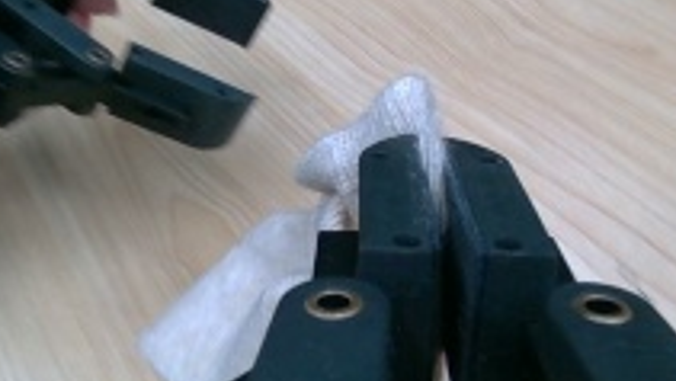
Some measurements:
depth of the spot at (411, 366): 8 centimetres
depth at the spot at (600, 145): 28 centimetres
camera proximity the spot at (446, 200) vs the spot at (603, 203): the spot at (446, 200)
